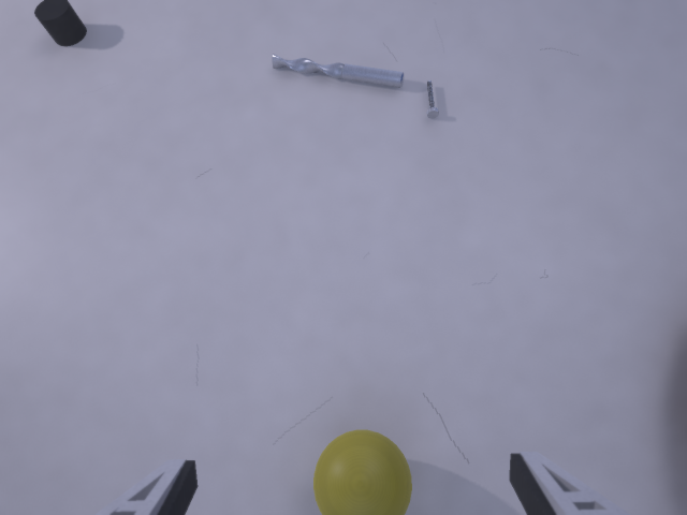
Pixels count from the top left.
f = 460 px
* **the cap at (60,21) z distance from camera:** 32.2 centimeters
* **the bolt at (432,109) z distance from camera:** 27.9 centimeters
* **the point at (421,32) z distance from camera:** 31.7 centimeters
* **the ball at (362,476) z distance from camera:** 17.0 centimeters
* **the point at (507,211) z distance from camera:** 25.5 centimeters
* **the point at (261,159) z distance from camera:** 28.3 centimeters
